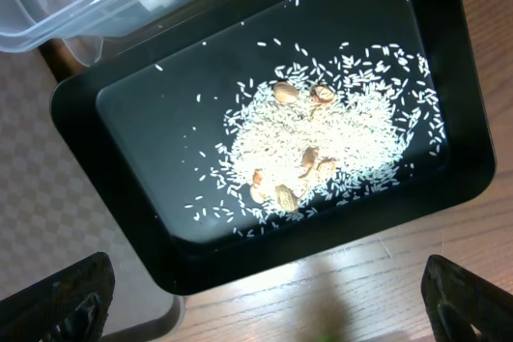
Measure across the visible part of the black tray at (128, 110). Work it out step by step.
Real span ≈ 26.9 cm
Opposite edges: (94, 184), (471, 57)
Span in the image = √((471 - 94)² + (184 - 57)²) = 398 px
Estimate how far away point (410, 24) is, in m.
0.22
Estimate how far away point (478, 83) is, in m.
0.20
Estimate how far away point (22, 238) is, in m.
0.29
